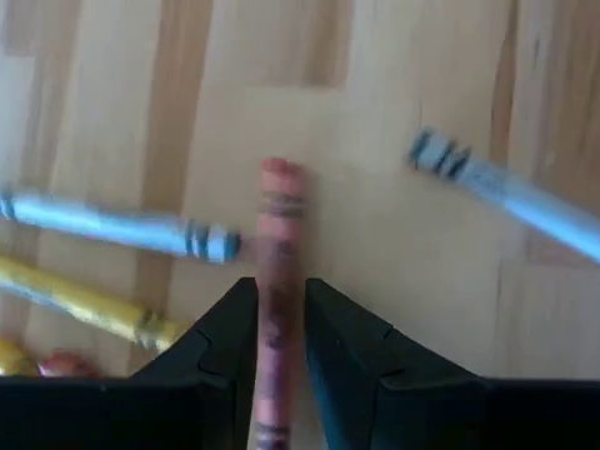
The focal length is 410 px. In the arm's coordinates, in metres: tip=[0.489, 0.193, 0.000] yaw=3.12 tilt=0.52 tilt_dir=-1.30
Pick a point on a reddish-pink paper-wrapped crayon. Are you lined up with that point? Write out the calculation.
Reddish-pink paper-wrapped crayon: at (279, 268)
Going straight down, the gripper lands at: (285, 298)
Offset right in the image ≈ -0.001 m
Offset up in the image ≈ 0.009 m
Image right, in the arm's axes = (cos(yaw), sin(yaw)) = (cos(3.12), sin(3.12)) = (-1.000, 0.022)
Image up, in the arm's axes = (-sin(yaw), cos(yaw)) = (-0.022, -1.000)
Move = offset right × image right + offset up × image up = -0.001 × (-1.000, 0.022) + 0.009 × (-0.022, -1.000) = (0.001, -0.009) m
New position = tip + move = (0.489, 0.193) + (0.001, -0.009) = (0.490, 0.184) m
Length of the move = √(0.001² + (-0.009)²) = 0.009 m
Lined up (within 0.02 m)? 0.009 < 0.02, so yes
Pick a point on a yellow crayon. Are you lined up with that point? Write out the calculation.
Yellow crayon: at (59, 290)
Going straight down, the gripper lands at: (285, 298)
Offset right in the image ≈ -0.065 m
Offset up in the image ≈ 0.003 m
Image right, in the arm's axes = (cos(yaw), sin(yaw)) = (cos(3.12), sin(3.12)) = (-1.000, 0.022)
Image up, in the arm's axes = (-sin(yaw), cos(yaw)) = (-0.022, -1.000)
Move = offset right × image right + offset up × image up = -0.065 × (-1.000, 0.022) + 0.003 × (-0.022, -1.000) = (0.065, -0.004) m
New position = tip + move = (0.489, 0.193) + (0.065, -0.004) = (0.554, 0.189) m
Length of the move = √(0.065² + (-0.004)²) = 0.065 m
Lined up (within 0.02 m)? 0.065 ≥ 0.02, so no
